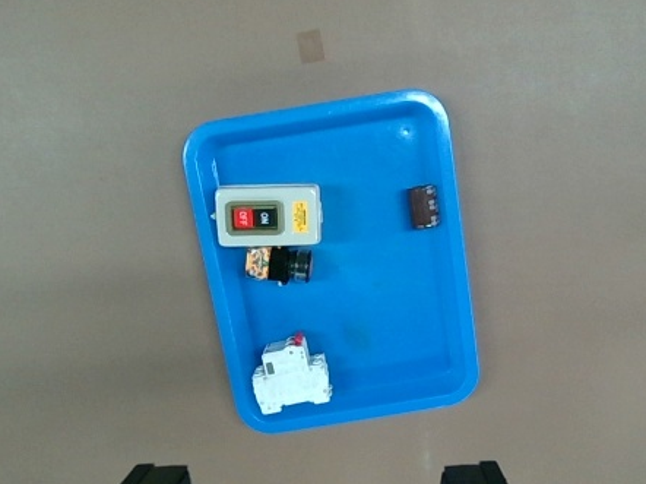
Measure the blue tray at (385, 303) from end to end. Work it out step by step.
Physical size ≈ 33.1 cm
Opposite edges: (310, 105), (360, 418)
Apparent size = √((360 - 310)² + (418 - 105)²) = 317 px
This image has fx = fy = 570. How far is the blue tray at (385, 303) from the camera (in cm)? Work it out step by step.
Depth = focal length × physical size / apparent size = 570 × 33.1 / 317 = 59.5 cm
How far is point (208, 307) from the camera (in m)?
0.61
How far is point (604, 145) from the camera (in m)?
0.59
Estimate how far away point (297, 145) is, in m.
0.58
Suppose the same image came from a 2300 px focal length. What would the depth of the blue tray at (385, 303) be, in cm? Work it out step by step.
Depth = focal length × physical size / apparent size = 2300 × 33.1 / 317 = 240.2 cm
